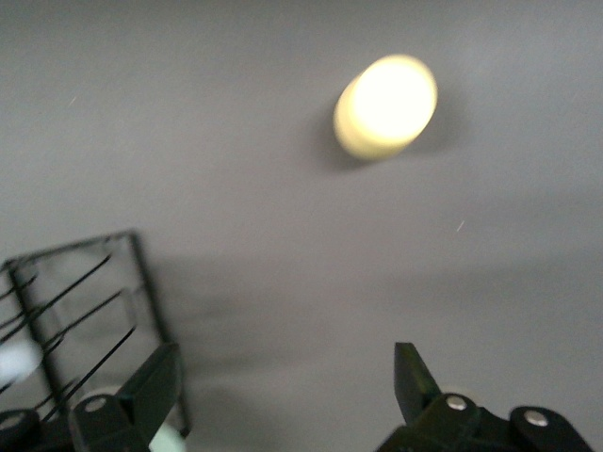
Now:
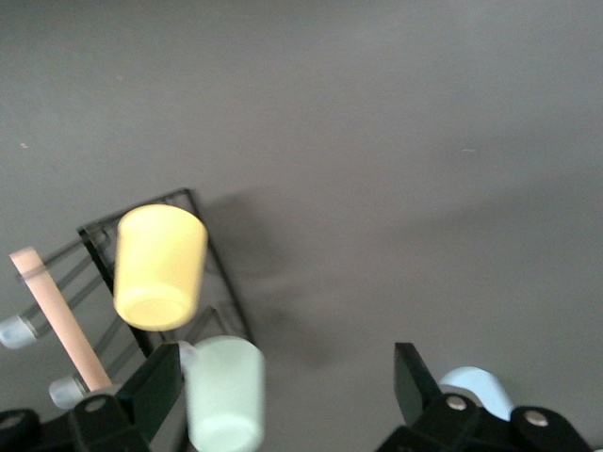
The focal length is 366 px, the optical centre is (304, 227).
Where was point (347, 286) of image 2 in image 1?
[304, 368]
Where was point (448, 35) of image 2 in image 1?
[447, 94]
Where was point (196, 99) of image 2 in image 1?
[152, 133]
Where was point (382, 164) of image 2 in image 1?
[359, 231]
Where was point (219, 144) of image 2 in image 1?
[172, 186]
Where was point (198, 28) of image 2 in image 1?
[163, 57]
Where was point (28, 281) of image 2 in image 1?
out of view
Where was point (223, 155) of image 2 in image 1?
[175, 199]
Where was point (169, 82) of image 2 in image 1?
[124, 111]
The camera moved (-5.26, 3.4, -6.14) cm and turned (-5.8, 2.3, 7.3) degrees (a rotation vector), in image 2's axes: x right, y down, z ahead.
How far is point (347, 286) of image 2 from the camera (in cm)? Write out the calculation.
Same point in image 1: (304, 368)
Lens distortion: small
With the camera's turn undone = (304, 368) rotated by (5.8, -2.3, -7.3) degrees = (305, 327)
Disparity in x = 305 - 347 = -42 px
Pixels from centre = 305 - 304 = 1 px
Depth = (focal length · move right - pixels from centre · move ahead) / disparity = (366 · (-5.26) - 1 · (-6.14)) / (-42) = (-1925.16 - (-6.14)) / (-42) = -1919.02 / (-42) = 45.7 cm
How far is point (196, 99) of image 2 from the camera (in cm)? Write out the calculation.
Same point in image 1: (152, 133)
Lens distortion: small
With the camera's turn undone = (152, 133) rotated by (5.8, -2.3, -7.3) degrees = (116, 113)
Disparity in x = 116 - 196 = -80 px
Pixels from centre = 116 - 304 = -188 px
Depth = (focal length · move right - pixels from centre · move ahead) / disparity = (366 · (-5.26) - (-188) · (-6.14)) / (-80) = (-1925.16 - 1154.32) / (-80) = -3079.48 / (-80) = 38.5 cm
